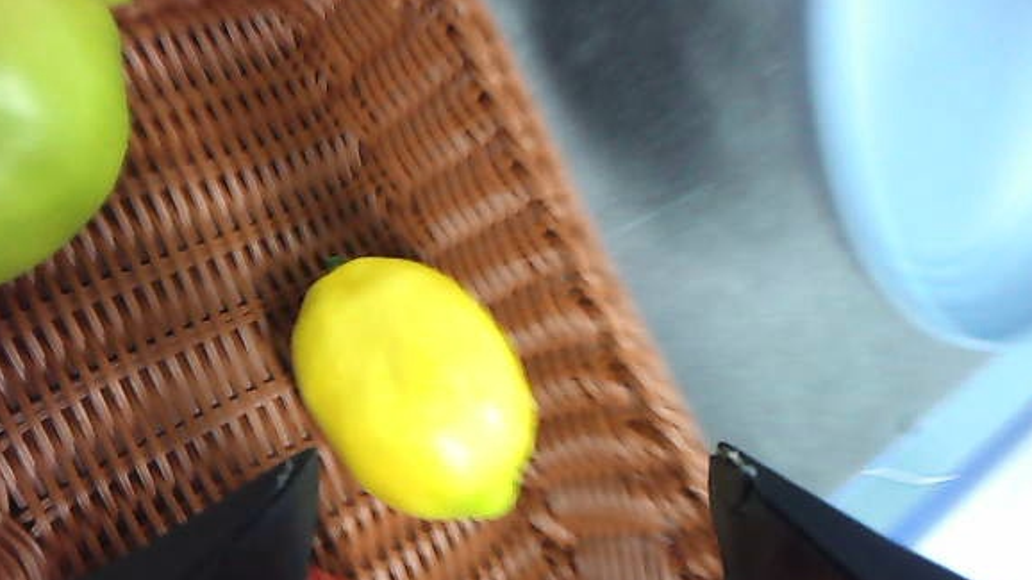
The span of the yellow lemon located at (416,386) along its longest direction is 8.0 cm.
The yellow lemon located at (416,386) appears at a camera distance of 20.3 cm.
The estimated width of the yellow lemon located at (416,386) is 5.6 cm.
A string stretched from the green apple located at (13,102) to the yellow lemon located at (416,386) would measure 10.5 cm.
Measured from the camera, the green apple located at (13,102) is 16.5 cm away.
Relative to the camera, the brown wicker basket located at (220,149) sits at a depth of 24.4 cm.
